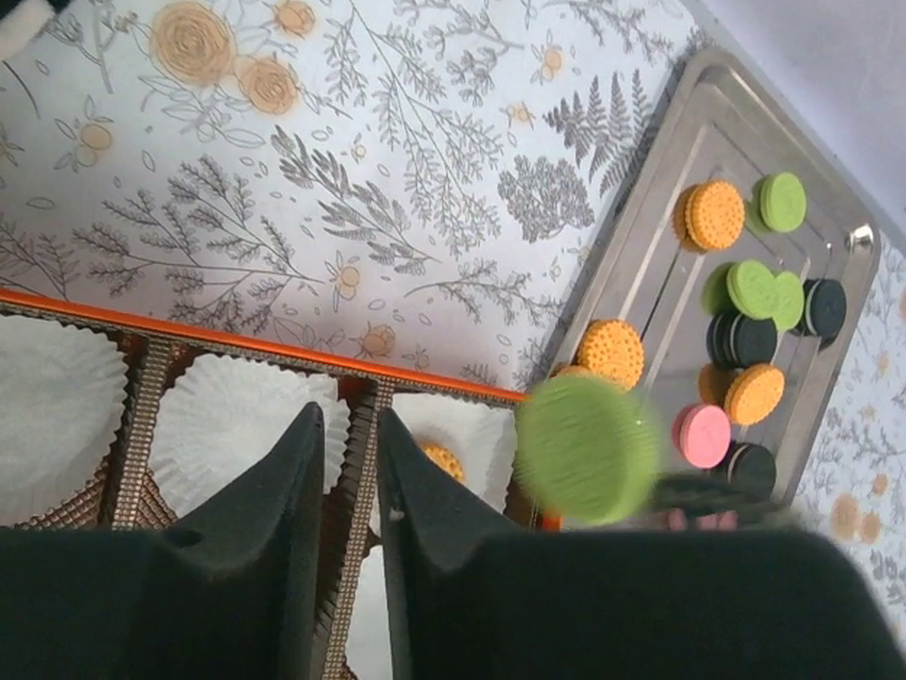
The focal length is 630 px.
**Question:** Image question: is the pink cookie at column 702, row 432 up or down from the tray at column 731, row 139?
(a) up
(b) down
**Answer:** (b)

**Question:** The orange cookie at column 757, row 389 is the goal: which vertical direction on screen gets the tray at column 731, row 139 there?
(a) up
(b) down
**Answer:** (b)

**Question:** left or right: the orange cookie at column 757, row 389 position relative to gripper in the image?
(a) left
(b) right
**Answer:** (b)

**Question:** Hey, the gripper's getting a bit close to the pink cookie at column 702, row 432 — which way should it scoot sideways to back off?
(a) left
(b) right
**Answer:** (a)

